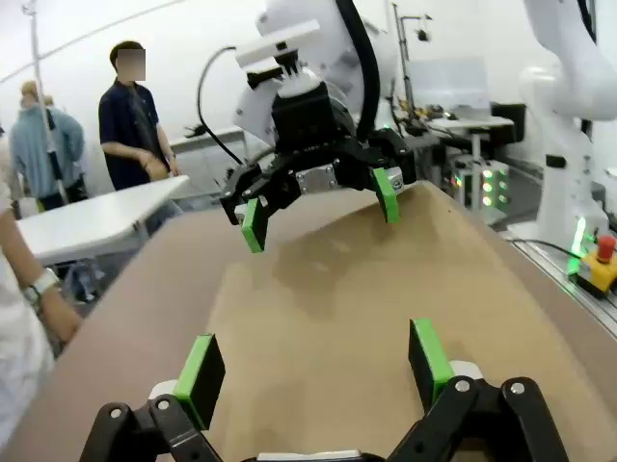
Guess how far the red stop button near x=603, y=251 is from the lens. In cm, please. ~46.0 cm
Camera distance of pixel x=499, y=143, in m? ~2.470 m
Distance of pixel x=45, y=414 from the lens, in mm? ~240 mm
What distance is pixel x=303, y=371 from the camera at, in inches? ~6.9 in
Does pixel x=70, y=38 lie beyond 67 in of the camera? yes
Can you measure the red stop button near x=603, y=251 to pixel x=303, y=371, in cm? ~59.7 cm
